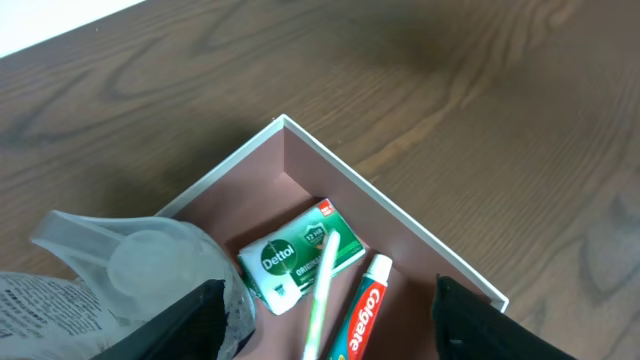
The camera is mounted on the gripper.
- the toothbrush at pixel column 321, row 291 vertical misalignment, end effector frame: Down: 109 mm.
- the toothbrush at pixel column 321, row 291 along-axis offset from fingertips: 111 mm.
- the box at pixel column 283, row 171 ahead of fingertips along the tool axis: 213 mm.
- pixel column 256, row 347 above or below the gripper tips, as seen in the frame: Below.
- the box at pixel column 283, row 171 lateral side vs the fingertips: Left.
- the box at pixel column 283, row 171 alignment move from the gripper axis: Left: 37 mm and down: 57 mm.
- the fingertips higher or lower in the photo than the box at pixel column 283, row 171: Lower.
